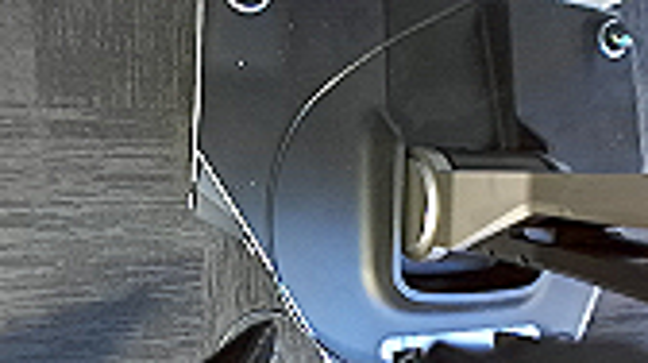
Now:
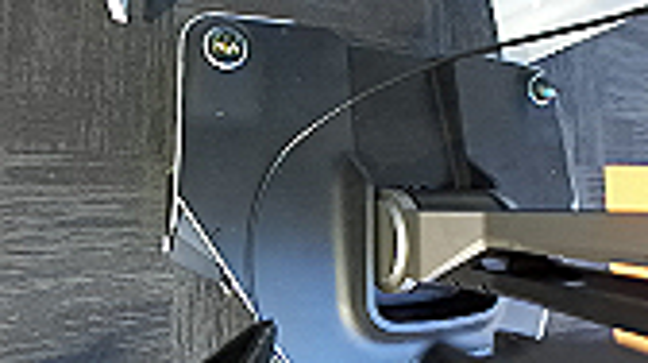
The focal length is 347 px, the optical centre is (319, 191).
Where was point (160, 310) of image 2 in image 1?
[192, 264]
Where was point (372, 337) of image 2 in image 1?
[396, 306]
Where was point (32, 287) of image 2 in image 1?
[74, 236]
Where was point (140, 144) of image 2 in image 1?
[170, 99]
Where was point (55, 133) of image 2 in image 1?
[90, 87]
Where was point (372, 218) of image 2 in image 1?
[401, 178]
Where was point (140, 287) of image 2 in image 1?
[173, 241]
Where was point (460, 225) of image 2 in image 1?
[501, 188]
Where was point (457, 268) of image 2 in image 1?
[492, 237]
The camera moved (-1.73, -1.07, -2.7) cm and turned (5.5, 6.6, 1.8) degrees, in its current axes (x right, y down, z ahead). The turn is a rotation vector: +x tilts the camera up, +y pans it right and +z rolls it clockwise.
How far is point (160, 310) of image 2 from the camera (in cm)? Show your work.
Match in image 1: (192, 264)
Lens distortion: small
With the camera's turn undone = (192, 264) rotated by (-5.5, -6.6, -1.8) degrees = (143, 309)
Shift in x = 143 - 160 = -17 px
Pixels from centre = 143 - 319 = -176 px
Depth = (focal length * move right - pixels from centre * move ahead) / shift = (347 * (-1.73) - (-176) * (-2.7)) / (-17) = (-600.31 - 475.2) / (-17) = -1075.51 / (-17) = 63.3 cm
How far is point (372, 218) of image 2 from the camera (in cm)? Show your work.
Match in image 1: (401, 178)
Lens distortion: small
With the camera's turn undone = (401, 178) rotated by (-5.5, -6.6, -1.8) degrees = (360, 209)
Shift in x = 360 - 372 = -12 px
Pixels from centre = 360 - 319 = 41 px
Depth = (focal length * move right - pixels from centre * move ahead) / shift = (347 * (-1.73) - 41 * (-2.7)) / (-12) = (-600.31 - (-110.7)) / (-12) = -489.61 / (-12) = 40.8 cm
